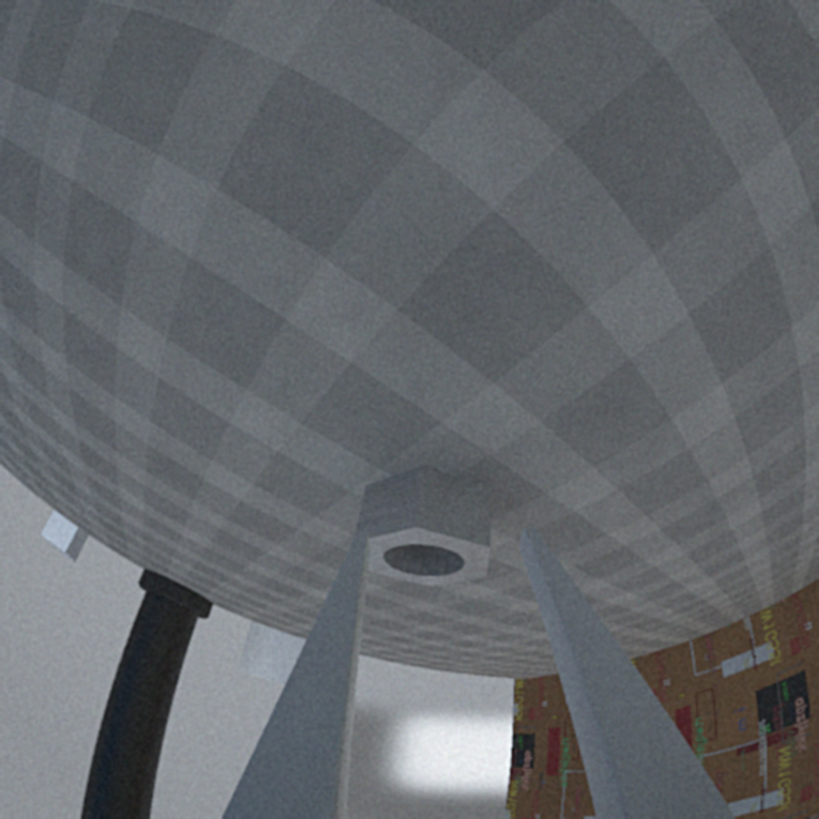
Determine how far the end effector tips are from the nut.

0.007 m.

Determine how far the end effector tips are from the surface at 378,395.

0.041 m.

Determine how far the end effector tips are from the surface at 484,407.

0.036 m.

